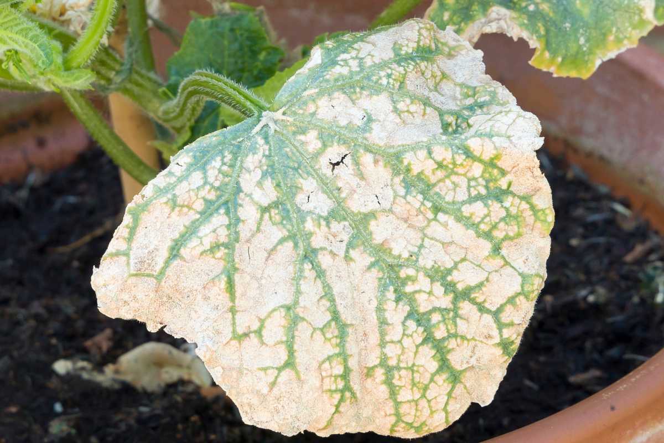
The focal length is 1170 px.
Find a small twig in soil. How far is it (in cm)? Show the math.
Location: (88, 236)
Endpoints: (48, 252), (120, 219)
Size in pixels = sqrt((120 - 48)^2 + (252 - 219)^2) = 79 px
Physical size ≈ 2.7 cm
Depth = focal length * physical size / size in pixels = 1170 * 2.7 / 79 = 40.0 cm
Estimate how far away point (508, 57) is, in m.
0.408
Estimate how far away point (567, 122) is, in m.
0.405
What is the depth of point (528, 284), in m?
0.234
